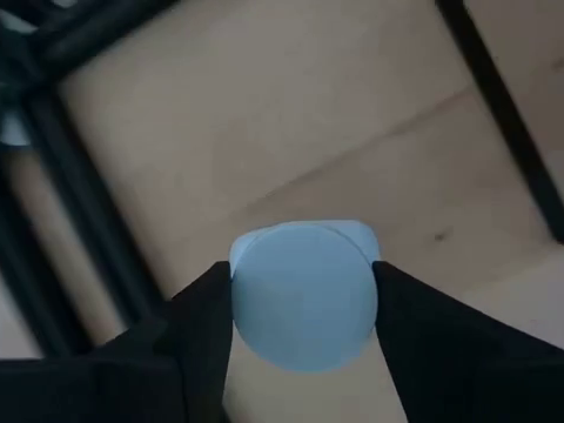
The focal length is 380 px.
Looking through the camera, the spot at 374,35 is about 18.5 cm away.
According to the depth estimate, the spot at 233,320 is 9.8 cm from the camera.
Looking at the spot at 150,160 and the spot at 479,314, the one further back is the spot at 150,160.
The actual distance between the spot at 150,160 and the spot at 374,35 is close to 12.9 cm.
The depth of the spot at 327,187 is 19.2 cm.
